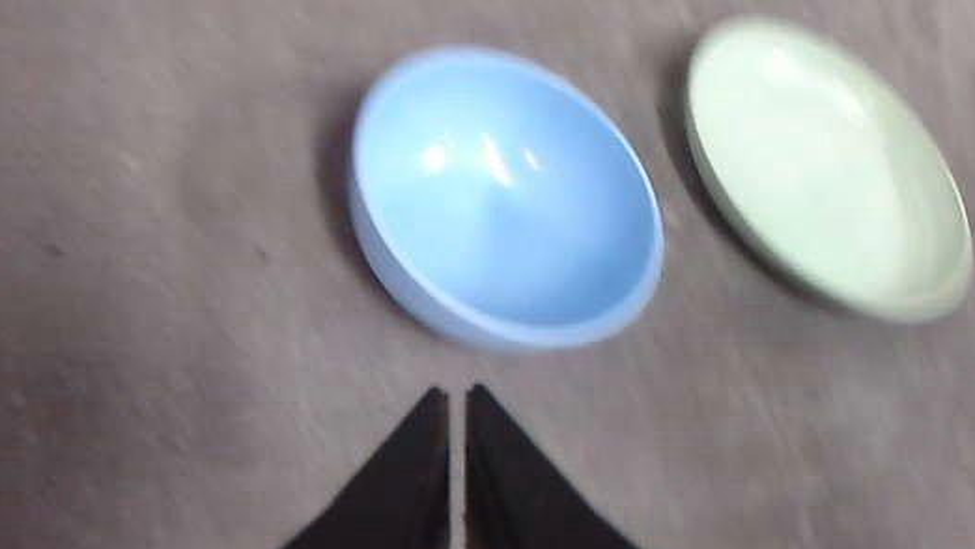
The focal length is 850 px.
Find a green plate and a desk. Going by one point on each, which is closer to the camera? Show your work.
Green plate: at (826, 165), depth ≈ 52.1 cm
Desk: at (90, 133), depth ≈ 33.2 cm
Depths: 33.2 < 52.1
Answer: desk
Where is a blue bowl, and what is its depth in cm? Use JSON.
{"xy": [505, 197], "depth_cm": 39.0}
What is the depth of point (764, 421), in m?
0.402
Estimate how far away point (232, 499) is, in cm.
28.6
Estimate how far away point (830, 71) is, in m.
0.553
